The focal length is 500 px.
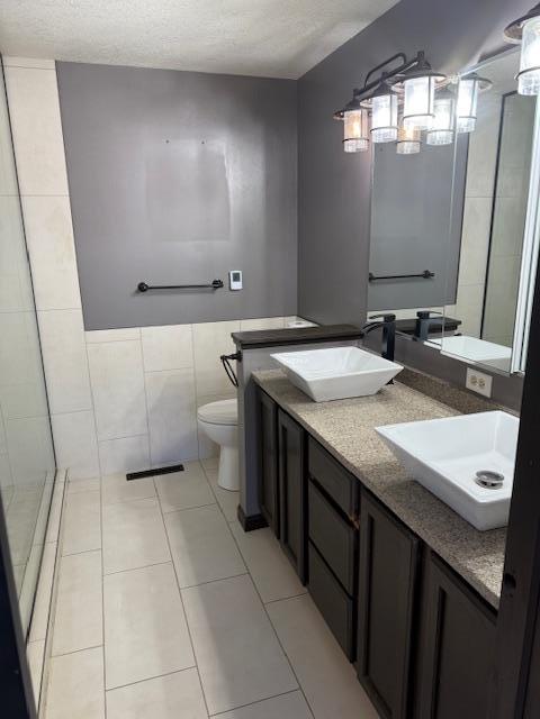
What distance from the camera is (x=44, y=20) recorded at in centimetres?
214

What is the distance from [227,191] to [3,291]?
4.84 feet

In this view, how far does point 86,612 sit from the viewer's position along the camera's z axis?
207 centimetres

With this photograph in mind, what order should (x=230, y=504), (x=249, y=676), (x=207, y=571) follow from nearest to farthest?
(x=249, y=676), (x=207, y=571), (x=230, y=504)

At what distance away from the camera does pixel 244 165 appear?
120 inches

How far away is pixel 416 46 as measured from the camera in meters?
1.95

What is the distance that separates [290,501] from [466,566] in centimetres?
111

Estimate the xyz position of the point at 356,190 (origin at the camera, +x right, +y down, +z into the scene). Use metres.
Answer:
(0.44, -0.86, 2.51)

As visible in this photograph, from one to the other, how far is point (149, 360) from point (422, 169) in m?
1.92

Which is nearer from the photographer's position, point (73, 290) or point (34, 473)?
point (34, 473)

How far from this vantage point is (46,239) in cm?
277

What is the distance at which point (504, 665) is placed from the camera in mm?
724

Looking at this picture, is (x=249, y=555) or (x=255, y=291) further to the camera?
(x=255, y=291)

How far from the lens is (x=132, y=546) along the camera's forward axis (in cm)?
249

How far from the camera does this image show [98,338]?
9.78 feet

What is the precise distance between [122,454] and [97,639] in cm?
139

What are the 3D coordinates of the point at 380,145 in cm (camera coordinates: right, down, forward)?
(51, -99, 229)

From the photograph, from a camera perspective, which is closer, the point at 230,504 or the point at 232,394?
the point at 230,504

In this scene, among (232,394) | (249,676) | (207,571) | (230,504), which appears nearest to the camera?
(249,676)

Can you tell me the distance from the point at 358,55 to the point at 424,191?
2.58 feet

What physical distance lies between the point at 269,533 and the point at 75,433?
4.53 ft

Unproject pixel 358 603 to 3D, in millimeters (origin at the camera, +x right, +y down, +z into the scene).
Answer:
(276, 764, 1548)

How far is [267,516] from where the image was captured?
7.93 feet
